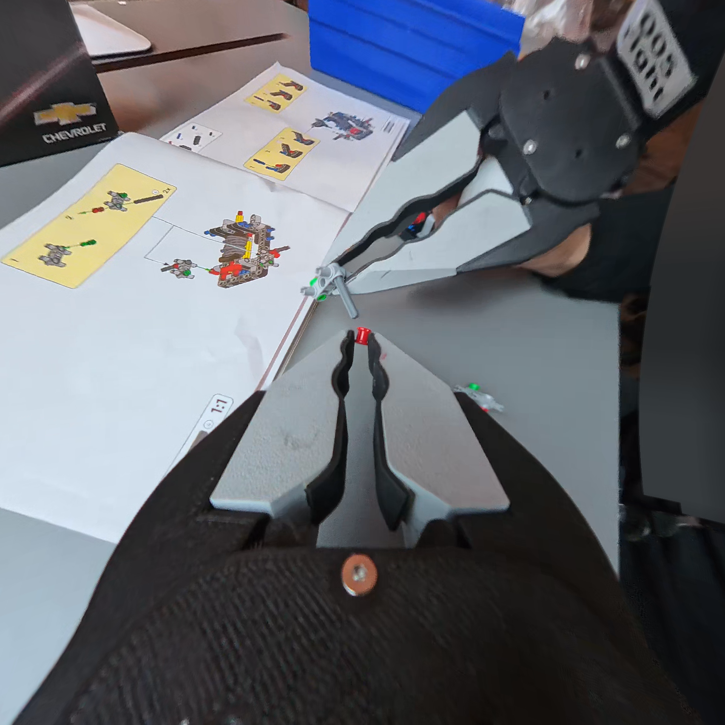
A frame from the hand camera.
Find the distance between pixel column 601, row 319 and the camera.
Answer: About 11.2 inches from the camera.
So how far away from us is pixel column 538, row 54 in this picture?
Answer: That's 5.5 inches.
Checking: how far is pixel column 222, row 706 from my camera right now?
Answer: It's roughly 1.5 inches from the lens.
Distance to pixel column 187, row 436 exceeds distance to pixel column 186, row 508 by how much?
Answer: I'd say 3.5 inches.
I want to know how far pixel column 357, row 298 is from the camera.
Answer: Close to 9.1 inches.
